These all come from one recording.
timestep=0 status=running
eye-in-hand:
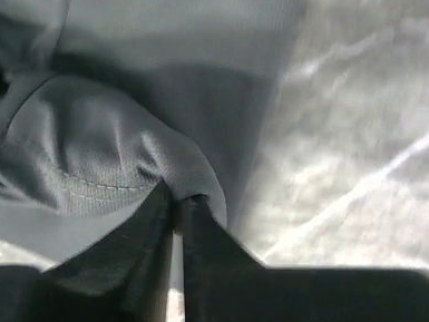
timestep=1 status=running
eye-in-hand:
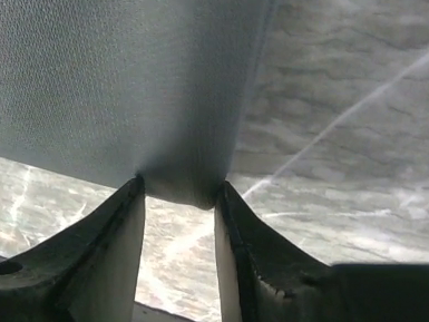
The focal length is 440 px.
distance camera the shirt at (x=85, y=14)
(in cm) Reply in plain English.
Maybe 10.5 centimeters.
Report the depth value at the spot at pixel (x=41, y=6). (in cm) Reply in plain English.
About 10.4 centimeters.
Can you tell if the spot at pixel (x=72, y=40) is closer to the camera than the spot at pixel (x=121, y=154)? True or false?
True.
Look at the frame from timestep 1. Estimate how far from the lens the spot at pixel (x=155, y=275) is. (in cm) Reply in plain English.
Approximately 26.4 centimeters.
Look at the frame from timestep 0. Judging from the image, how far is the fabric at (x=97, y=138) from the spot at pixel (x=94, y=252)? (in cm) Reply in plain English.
Around 7.0 centimeters, point to point.
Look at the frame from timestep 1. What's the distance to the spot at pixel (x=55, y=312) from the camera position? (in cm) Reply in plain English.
It's about 6.1 centimeters away.
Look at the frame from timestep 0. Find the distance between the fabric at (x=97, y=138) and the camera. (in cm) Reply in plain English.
The fabric at (x=97, y=138) sits about 14.9 centimeters away.
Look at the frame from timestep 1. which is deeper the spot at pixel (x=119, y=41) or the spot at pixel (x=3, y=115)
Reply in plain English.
The spot at pixel (x=3, y=115) sits farther back.
